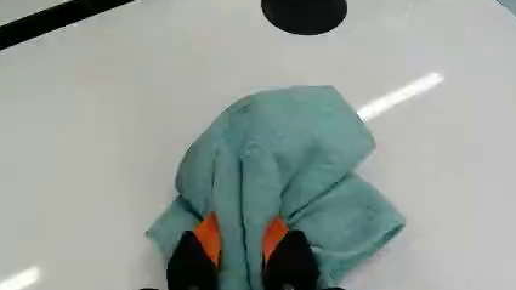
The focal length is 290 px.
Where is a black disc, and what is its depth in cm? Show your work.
Position in the image: (305, 5)
Edges: (261, 6), (346, 6)
Span in pixels = 346 - 261 = 85 px
Actual span ≈ 9.0 cm
Depth = focal length · actual span / span in pixels = 290 · 9.0 / 85 = 30.7 cm
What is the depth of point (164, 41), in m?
0.29
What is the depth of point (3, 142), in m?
0.24
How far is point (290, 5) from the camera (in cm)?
30.6
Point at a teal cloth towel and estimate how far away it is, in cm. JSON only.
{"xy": [283, 151], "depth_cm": 17.1}
